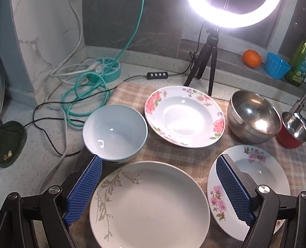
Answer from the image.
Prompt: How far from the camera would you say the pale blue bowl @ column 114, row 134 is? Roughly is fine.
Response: 30 cm.

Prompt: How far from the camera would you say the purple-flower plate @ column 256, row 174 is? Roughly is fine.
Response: 29 cm.

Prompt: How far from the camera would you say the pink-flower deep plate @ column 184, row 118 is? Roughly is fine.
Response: 38 cm.

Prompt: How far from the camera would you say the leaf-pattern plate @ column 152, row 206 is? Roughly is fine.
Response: 25 cm.

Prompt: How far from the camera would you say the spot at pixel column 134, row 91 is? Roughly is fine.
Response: 42 cm.

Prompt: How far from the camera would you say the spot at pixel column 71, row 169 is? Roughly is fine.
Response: 30 cm.

